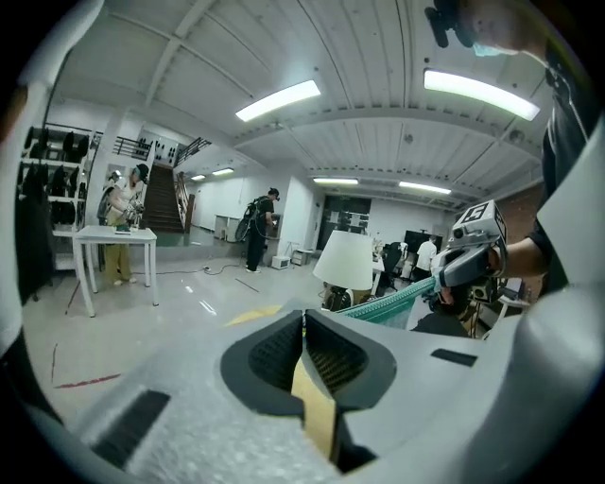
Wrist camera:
please estimate depth for the surface at <264, 280>
Roughly 265 cm
please estimate depth for the surface at <342, 146>
Roughly 261 cm
please estimate depth for the surface at <307, 231>
Roughly 475 cm
please estimate depth for the surface at <366, 154>
Roughly 270 cm
please estimate depth for the surface at <170, 215>
Roughly 385 cm
please estimate depth for the surface at <386, 164>
Roughly 282 cm
From the camera, how far is the surface at <405, 233>?
Roughly 412 cm
What's the length of the vector from the surface at <170, 215> to the surface at <366, 154>?
Roughly 613 cm
